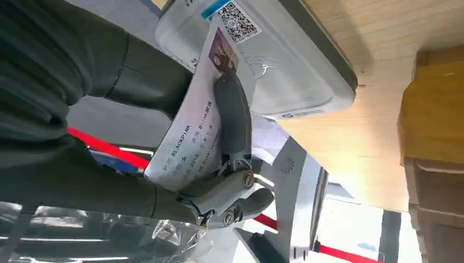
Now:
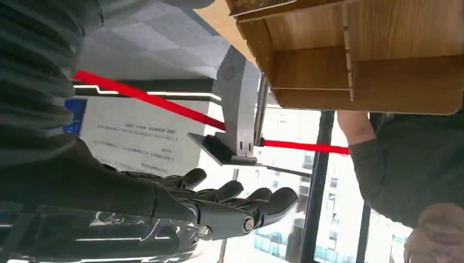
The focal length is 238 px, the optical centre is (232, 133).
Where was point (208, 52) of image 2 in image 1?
[262, 135]
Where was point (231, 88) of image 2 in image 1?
[288, 182]
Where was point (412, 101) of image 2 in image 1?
out of view
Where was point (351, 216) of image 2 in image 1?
out of view
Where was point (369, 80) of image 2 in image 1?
out of view
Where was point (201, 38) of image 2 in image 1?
[257, 122]
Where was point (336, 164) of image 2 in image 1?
out of view
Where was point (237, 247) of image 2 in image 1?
out of view
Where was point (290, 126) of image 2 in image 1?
[344, 222]
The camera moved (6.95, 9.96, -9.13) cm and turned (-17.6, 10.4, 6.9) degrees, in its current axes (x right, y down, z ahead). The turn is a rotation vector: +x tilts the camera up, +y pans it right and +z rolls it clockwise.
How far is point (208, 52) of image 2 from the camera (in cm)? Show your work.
Same point in image 1: (262, 135)
Lens distortion: small
Corrected for the turn = (262, 135) rotated by (17.6, -10.4, -6.9) degrees = (214, 59)
Shift in y = 59 - 52 = 7 px, too small to triangulate
Estimated depth ≈ 238.7 cm
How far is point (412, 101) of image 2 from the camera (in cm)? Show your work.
Same point in image 1: out of view, so can't triangulate
Estimated depth ≈ 24.6 cm
